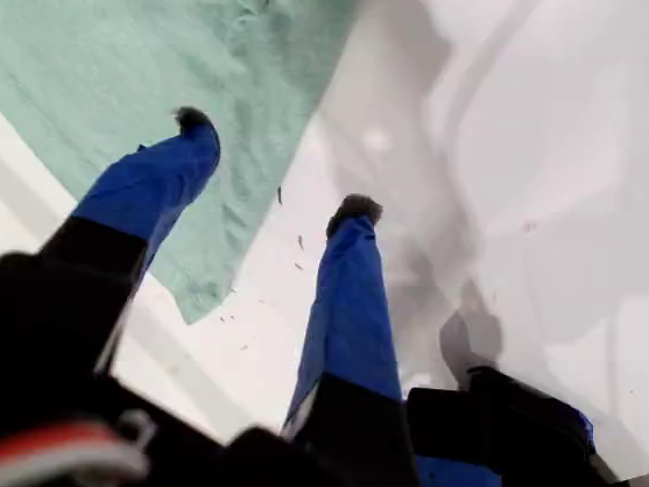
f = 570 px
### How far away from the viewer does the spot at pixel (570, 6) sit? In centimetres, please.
about 20.8 cm

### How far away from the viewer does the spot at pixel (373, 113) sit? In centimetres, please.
about 28.3 cm

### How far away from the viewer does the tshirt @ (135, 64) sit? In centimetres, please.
about 31.5 cm

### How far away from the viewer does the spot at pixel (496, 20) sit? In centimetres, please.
about 22.2 cm

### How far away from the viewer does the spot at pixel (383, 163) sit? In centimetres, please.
about 29.6 cm

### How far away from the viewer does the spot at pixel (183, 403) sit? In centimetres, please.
about 43.2 cm

